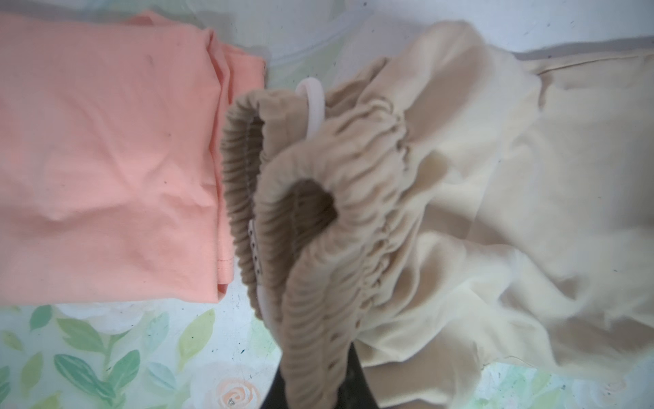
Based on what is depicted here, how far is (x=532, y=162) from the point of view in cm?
22.0

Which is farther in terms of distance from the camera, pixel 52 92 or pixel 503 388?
pixel 503 388

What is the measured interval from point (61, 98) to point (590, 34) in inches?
19.14

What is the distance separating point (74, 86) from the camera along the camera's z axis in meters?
0.170

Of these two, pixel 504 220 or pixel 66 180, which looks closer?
pixel 66 180

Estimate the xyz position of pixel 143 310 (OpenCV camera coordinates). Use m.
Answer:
(-0.169, 0.102, 0.221)

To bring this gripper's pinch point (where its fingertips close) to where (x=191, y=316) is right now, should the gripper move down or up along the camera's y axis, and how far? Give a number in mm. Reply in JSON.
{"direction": "down", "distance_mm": 59}

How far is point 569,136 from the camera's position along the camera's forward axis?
226 mm

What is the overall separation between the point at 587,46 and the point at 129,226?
18.33 inches

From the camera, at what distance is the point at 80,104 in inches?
6.80

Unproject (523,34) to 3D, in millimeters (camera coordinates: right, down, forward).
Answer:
(207, -154, 232)

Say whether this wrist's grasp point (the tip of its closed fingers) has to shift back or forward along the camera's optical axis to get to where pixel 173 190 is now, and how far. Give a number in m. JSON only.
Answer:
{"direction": "forward", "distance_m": 0.092}

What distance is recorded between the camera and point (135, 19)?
0.193m

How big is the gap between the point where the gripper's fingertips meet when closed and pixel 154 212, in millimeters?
168

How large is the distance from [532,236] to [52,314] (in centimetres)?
46.4

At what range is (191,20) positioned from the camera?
0.202 m

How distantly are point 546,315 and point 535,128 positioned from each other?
17.5 cm

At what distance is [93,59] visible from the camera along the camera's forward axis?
168mm

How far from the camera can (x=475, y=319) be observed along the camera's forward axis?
21.4 centimetres

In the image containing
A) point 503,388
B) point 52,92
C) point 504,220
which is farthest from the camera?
point 503,388

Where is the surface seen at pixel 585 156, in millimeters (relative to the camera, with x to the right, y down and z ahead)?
(265, -37, 228)

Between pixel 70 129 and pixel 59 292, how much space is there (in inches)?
4.69

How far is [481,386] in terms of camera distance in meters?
0.265

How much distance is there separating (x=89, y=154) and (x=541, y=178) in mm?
400

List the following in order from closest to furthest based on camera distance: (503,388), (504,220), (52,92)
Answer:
(52,92)
(504,220)
(503,388)

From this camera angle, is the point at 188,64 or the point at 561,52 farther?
the point at 561,52

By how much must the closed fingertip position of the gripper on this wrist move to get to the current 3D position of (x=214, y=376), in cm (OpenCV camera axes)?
(-10.5, 12.0, 14.0)
